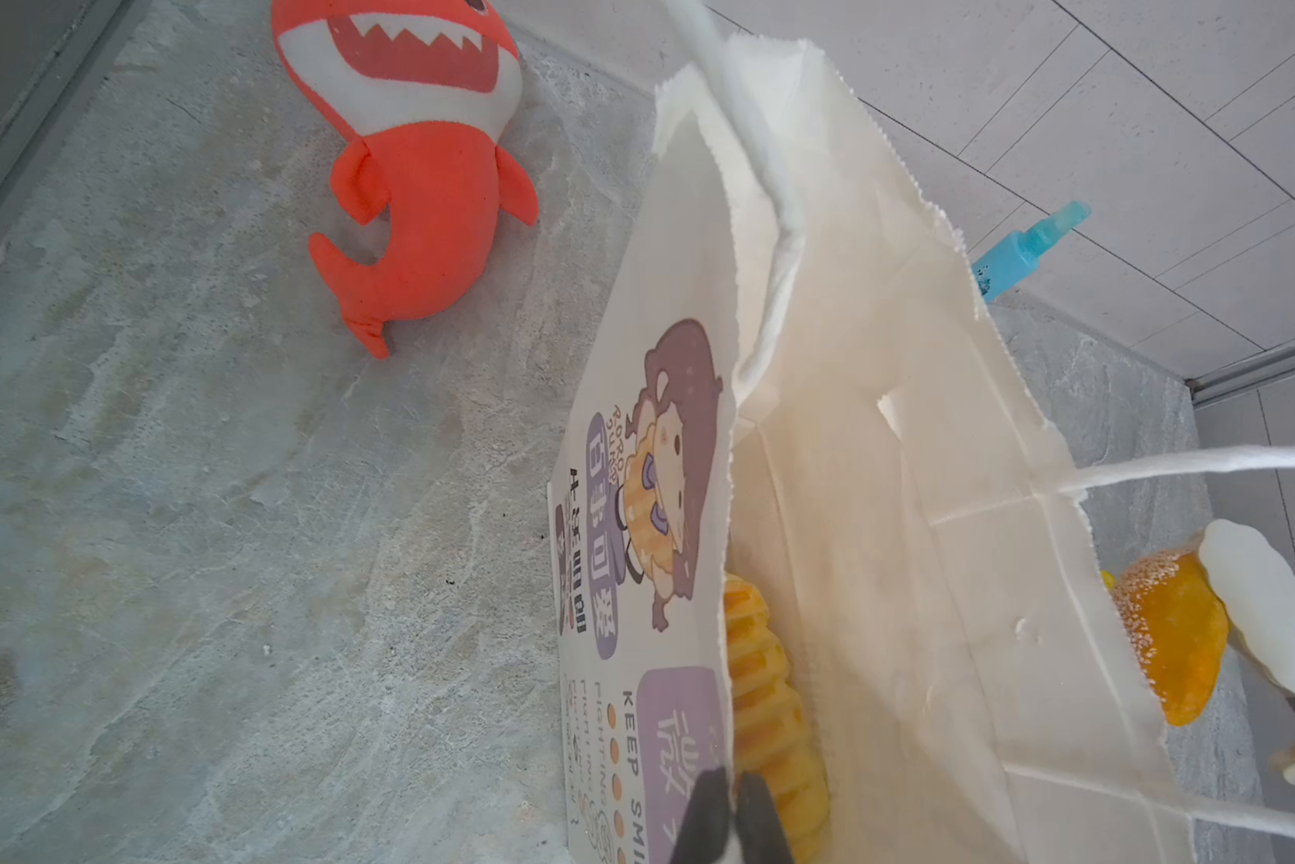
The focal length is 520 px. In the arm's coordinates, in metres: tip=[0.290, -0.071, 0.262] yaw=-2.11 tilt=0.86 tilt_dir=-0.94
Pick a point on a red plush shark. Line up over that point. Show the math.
Red plush shark: at (406, 69)
Where the gripper would land: (650, 759)
Error right in the image ~ -0.112 m
Error up in the image ~ 0.312 m
Image right, in the arm's axes = (cos(yaw), sin(yaw)) = (cos(-2.11), sin(-2.11)) = (-0.513, -0.858)
Image up, in the arm's axes = (-sin(yaw), cos(yaw)) = (0.858, -0.513)
Move = error right * image right + error up * image up = -0.112 * (-0.513, -0.858) + 0.312 * (0.858, -0.513) = (0.325, -0.064) m
New position = tip + move = (0.290, -0.071) + (0.325, -0.064) = (0.615, -0.135) m
Distance to move = sqrt(0.325**2 + (-0.064)**2) = 0.331 m
Lined up before moving (within 0.02 m)? 0.331 >= 0.02, so no
